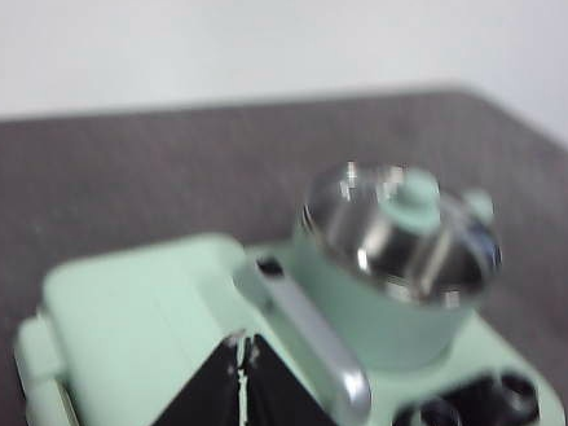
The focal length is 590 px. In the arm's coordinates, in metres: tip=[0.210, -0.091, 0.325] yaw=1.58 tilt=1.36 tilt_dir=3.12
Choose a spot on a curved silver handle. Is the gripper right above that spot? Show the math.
Curved silver handle: pixel (338, 376)
Where the gripper would land: below the image
Error right in the image ≈ 0.081 m
Error up in the image ≈ 0.160 m
Image right, in the arm's axes = (cos(yaw), sin(yaw)) = (cos(1.58), sin(1.58)) = (-0.009, 1.000)
Image up, in the arm's axes = (-sin(yaw), cos(yaw)) = (-1.000, -0.009)
Move = error right × image right + error up × image up = 0.081 × (-0.009, 1.000) + 0.160 × (-1.000, -0.009) = (-0.161, 0.080) m
Goal = tip + move = (0.210, -0.091) + (-0.161, 0.080) = (0.049, -0.011) m
Distance to move = √((-0.161)² + 0.080²) = 0.180 m
Lined up (within 0.02 m)? 0.180 ≥ 0.02, so no
